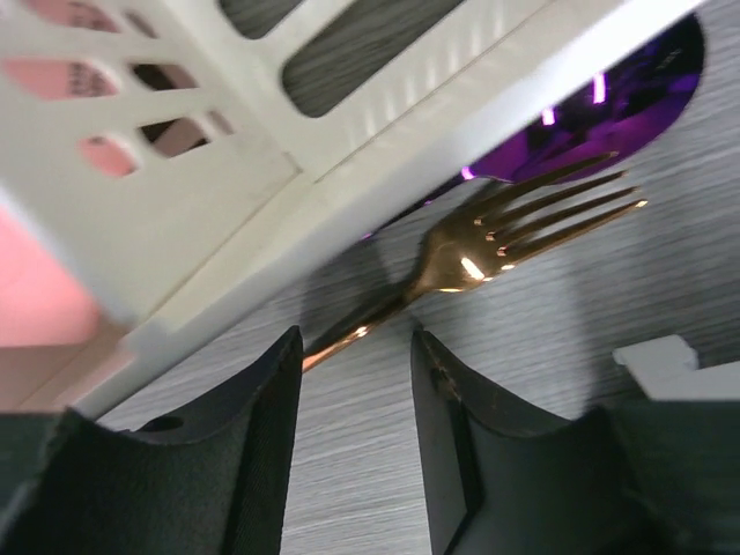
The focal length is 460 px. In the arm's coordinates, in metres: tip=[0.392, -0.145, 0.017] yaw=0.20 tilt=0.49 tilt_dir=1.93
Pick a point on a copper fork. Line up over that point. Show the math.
Copper fork: pixel (483, 239)
Going straight down, the gripper lands at: (360, 335)
Offset right in the picture ≈ 0.037 m
Offset up in the picture ≈ 0.034 m
Picture right, in the arm's axes = (cos(yaw), sin(yaw)) = (cos(0.20), sin(0.20)) = (0.980, 0.199)
Picture up, in the arm's axes = (-sin(yaw), cos(yaw)) = (-0.199, 0.980)
Move = offset right * picture right + offset up * picture up = 0.037 * (0.980, 0.199) + 0.034 * (-0.199, 0.980) = (0.029, 0.041) m
Target = tip + move = (0.392, -0.145) + (0.029, 0.041) = (0.421, -0.104) m
Distance to move = sqrt(0.029^2 + 0.041^2) = 0.050 m
Lined up already (within 0.02 m)? 0.050 >= 0.02, so no
